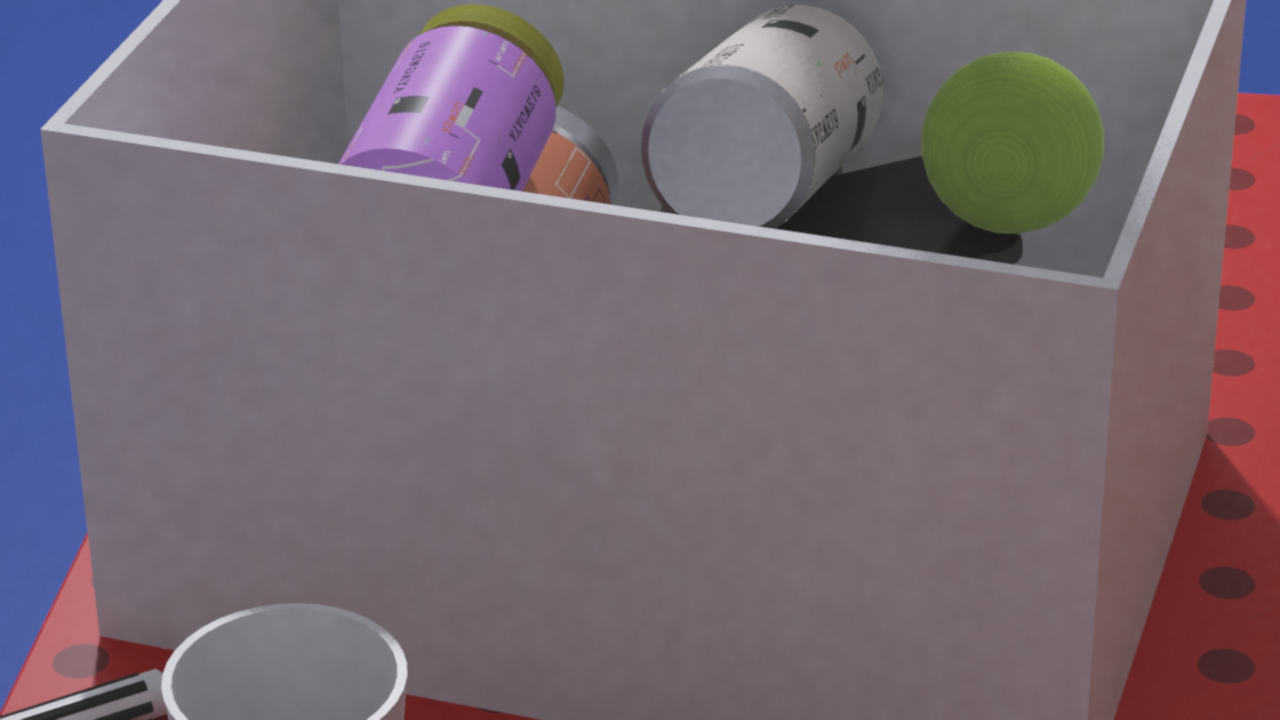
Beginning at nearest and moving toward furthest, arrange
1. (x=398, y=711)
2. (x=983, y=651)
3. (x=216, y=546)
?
(x=398, y=711) < (x=983, y=651) < (x=216, y=546)

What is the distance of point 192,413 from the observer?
1.276 meters

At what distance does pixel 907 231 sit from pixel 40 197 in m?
2.211

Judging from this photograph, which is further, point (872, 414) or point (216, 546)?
point (216, 546)

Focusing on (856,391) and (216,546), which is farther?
(216,546)

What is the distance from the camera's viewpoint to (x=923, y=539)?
1.205 m

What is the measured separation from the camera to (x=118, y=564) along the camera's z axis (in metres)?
1.326

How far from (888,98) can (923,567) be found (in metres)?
0.269

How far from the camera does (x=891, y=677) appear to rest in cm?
124.1

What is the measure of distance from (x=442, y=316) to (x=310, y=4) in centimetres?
26.6

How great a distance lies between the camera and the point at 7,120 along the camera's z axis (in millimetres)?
3554

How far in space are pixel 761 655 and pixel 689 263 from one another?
0.160 m

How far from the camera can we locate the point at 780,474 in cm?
121.0

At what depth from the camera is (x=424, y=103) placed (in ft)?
4.154

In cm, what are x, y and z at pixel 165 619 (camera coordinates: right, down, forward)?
(-17.9, 9.8, 133.3)

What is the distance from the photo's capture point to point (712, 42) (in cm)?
142.6

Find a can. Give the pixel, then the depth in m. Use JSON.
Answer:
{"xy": [763, 118], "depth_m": 1.283}

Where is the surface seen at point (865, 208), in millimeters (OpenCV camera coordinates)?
(85, -57, 1336)
